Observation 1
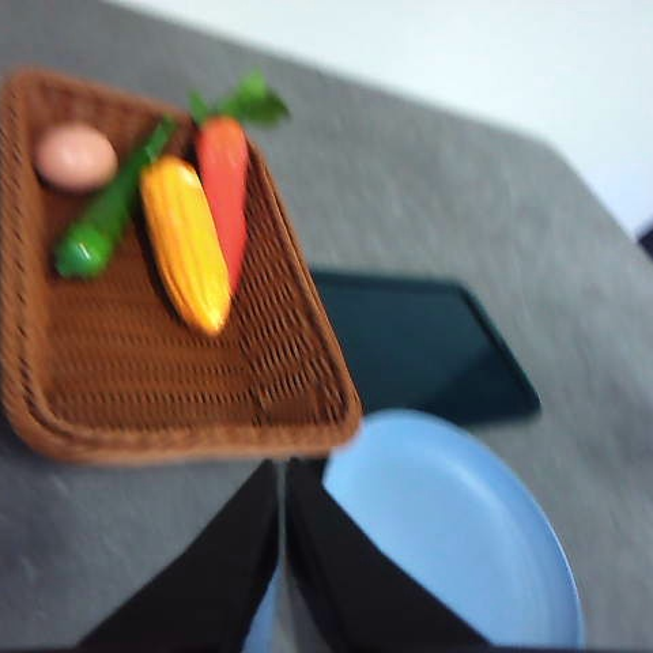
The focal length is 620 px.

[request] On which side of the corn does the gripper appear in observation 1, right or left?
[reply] right
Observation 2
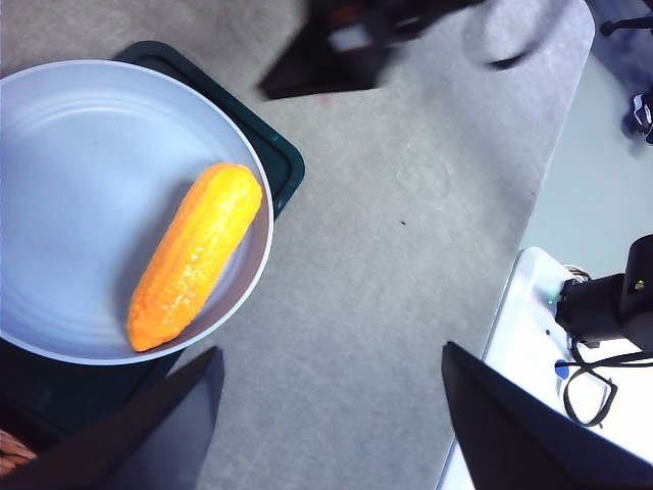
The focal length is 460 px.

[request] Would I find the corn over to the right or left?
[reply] left
